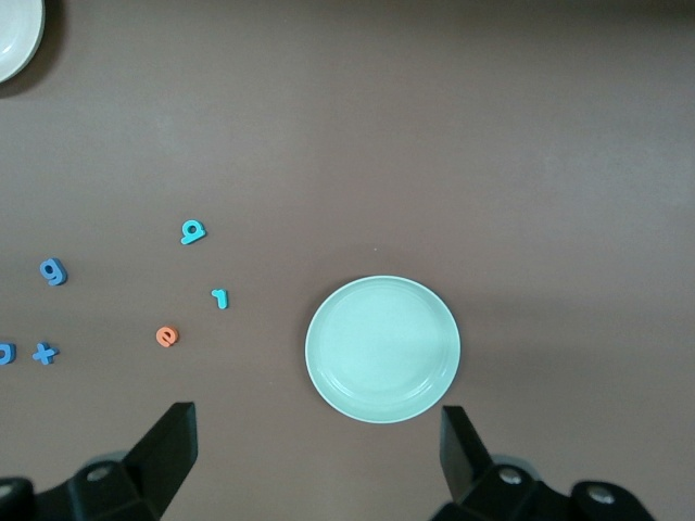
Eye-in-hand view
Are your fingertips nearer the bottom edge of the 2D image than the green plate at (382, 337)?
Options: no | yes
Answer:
yes
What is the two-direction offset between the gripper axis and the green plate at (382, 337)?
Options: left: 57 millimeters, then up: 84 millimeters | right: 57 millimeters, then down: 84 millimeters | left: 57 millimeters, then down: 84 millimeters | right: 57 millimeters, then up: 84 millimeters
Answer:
right: 57 millimeters, then down: 84 millimeters
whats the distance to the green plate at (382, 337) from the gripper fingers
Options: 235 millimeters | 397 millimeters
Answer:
397 millimeters
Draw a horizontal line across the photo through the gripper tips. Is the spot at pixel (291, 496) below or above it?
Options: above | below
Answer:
below
